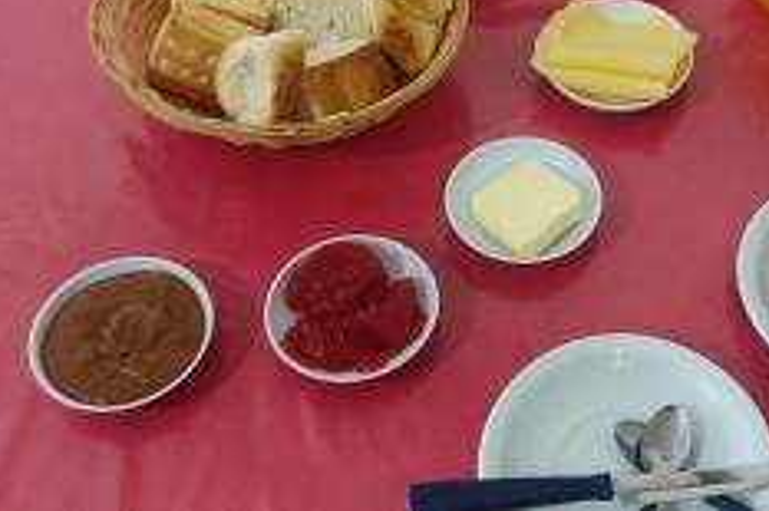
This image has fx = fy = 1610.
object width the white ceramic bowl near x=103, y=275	9.9cm.
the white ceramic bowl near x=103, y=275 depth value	83.9cm.
